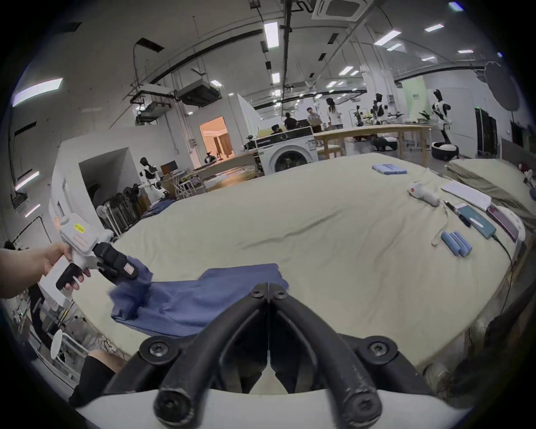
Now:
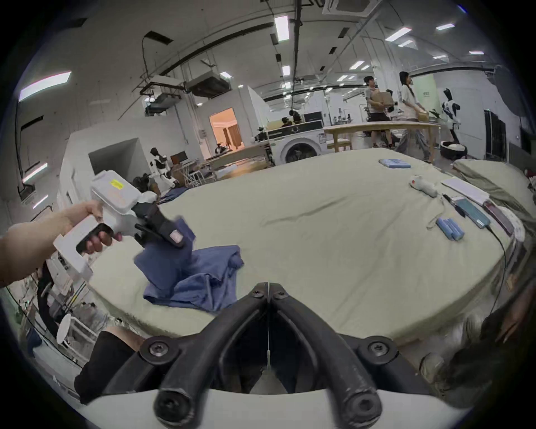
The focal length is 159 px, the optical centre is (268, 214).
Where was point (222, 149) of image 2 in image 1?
[212, 158]
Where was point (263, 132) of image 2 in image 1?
[253, 140]
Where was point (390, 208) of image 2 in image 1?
[390, 222]
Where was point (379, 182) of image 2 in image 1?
[375, 191]
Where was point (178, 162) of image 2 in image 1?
[168, 172]
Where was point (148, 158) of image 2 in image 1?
[137, 168]
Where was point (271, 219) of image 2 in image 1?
[256, 239]
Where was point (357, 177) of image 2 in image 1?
[351, 186]
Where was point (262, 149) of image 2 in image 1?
[251, 158]
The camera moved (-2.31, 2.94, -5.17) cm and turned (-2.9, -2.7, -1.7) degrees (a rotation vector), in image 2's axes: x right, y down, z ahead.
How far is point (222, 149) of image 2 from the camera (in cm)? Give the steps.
Same point in image 1: (212, 158)
Lens distortion: too large to triangulate
Depth by eye ≈ 364.8 cm
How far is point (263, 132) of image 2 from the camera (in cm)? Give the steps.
Same point in image 1: (253, 140)
Lens distortion: too large to triangulate
Depth by eye ≈ 272.6 cm
